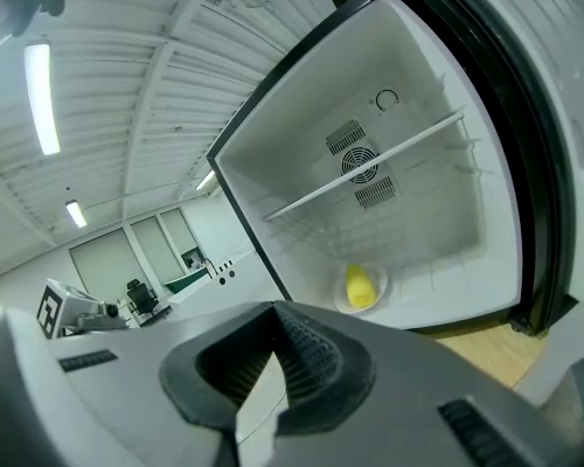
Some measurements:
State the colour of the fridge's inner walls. The fridge's inner walls are white.
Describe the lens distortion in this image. The wide-angle lens strongly bends straight lines, so the fridge's edges and the ceiling look curved.
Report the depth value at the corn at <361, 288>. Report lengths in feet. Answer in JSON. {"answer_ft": 1.0}
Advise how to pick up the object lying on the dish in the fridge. Reach in below the shelf, close the jaws gently around the middle of the object, and lift it clear of the dish before pulling back.
